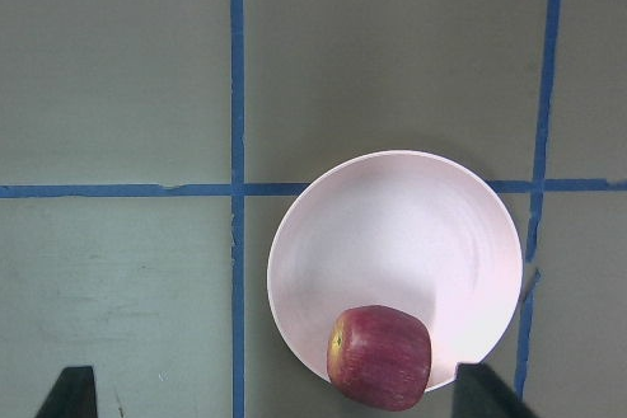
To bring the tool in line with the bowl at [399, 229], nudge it right.
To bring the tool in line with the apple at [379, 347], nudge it right.
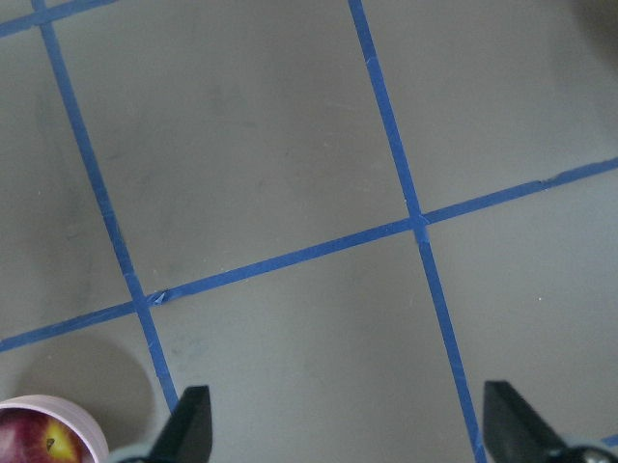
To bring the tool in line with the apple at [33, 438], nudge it left.
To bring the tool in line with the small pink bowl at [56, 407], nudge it left.
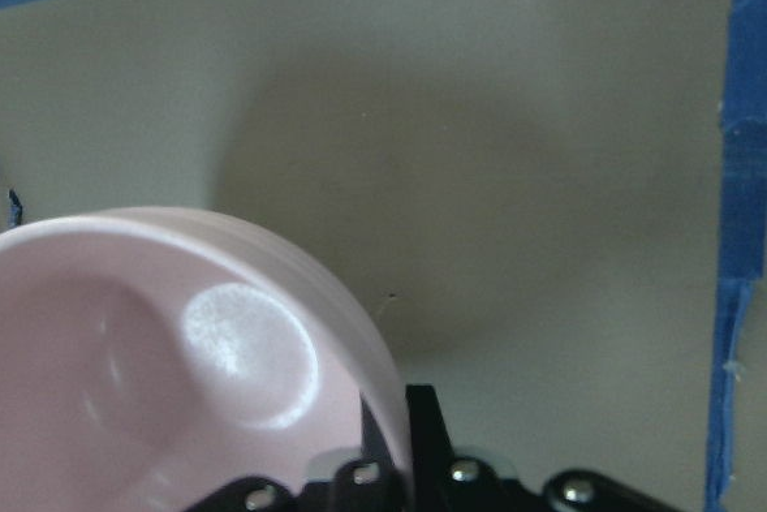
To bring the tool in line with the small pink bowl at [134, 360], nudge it left.
